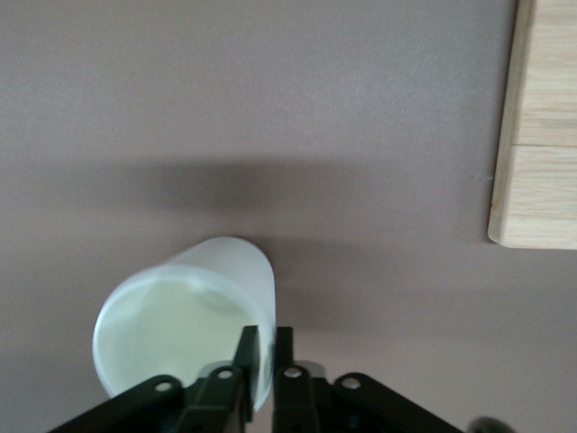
Estimate the distance between the camera and point 484,192. Give it in centimeters.
Answer: 19.4 cm
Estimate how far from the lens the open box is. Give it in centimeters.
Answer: This image doesn't seem to have an open box in it.
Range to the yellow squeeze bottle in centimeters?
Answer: This photo doesn't show any yellow squeeze bottle.
Depth of the cup from the viewer in centimeters?
Answer: 18.9 cm
Where in the image do you see a wooden cutting board, and how far from the camera (in centimeters)?
Answer: 540,135, 17.7 cm
